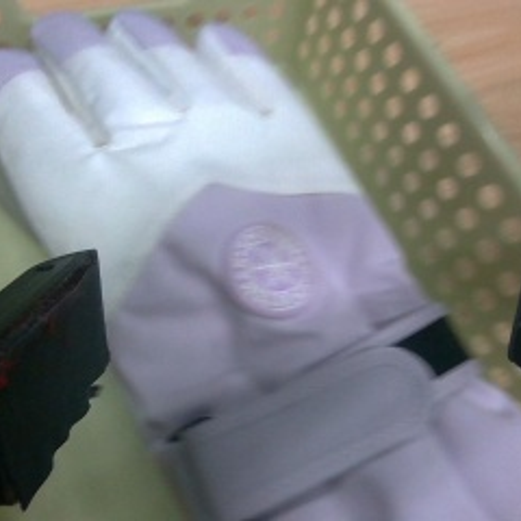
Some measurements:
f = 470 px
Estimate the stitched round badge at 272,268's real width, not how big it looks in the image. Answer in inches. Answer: Approx. 1.1 in
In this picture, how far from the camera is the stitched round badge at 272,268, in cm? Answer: Approx. 13.8 cm
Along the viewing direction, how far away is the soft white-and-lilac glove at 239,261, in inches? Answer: Approx. 5.3 in
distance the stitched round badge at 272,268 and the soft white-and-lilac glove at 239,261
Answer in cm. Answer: Approx. 1.0 cm
